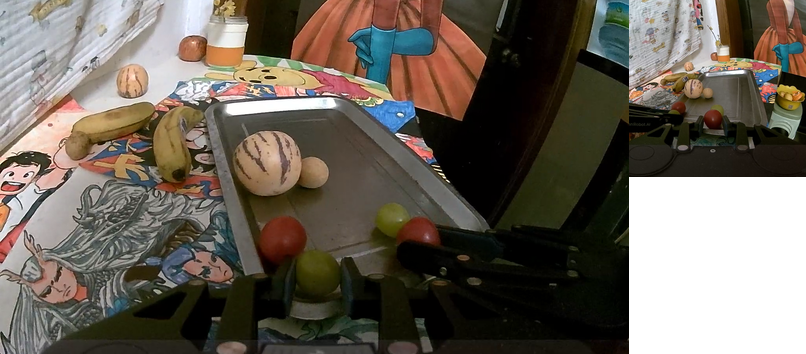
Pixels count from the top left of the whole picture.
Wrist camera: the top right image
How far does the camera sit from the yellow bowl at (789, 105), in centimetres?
49.0 cm
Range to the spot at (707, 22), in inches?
24.7 in
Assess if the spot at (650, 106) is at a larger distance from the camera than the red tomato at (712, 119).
Yes
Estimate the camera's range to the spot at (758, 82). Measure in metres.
0.315 m
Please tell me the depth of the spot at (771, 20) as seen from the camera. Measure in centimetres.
55.5 cm
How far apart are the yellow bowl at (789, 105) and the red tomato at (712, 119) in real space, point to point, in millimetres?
564 mm
